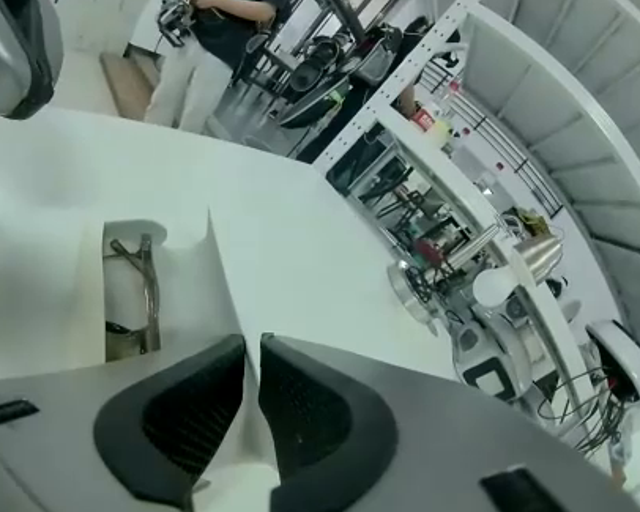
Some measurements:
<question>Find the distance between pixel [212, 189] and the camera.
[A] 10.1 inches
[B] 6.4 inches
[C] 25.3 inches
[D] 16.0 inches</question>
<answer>A</answer>
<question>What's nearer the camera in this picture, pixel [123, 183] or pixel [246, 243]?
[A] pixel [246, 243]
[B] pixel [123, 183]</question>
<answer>B</answer>
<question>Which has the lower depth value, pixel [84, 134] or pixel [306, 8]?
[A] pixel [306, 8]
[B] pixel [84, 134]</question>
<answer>B</answer>
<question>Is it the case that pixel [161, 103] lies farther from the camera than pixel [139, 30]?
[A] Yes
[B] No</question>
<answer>B</answer>
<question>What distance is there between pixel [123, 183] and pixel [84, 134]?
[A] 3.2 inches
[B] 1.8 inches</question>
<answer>A</answer>
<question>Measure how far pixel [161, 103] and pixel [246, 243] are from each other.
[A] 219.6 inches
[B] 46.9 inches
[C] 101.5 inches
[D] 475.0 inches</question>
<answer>B</answer>
